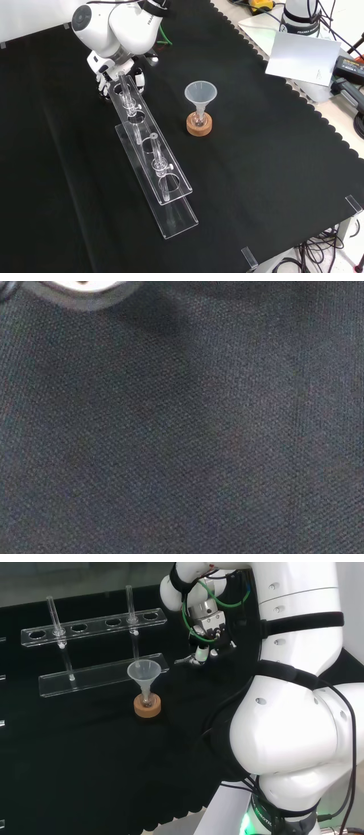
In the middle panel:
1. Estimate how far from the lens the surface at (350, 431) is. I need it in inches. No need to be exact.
5
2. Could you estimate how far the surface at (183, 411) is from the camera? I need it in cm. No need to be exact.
12
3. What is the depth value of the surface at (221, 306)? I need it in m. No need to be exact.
0.13
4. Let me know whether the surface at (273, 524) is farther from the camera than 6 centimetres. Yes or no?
Yes.
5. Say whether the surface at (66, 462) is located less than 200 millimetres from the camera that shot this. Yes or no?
Yes.
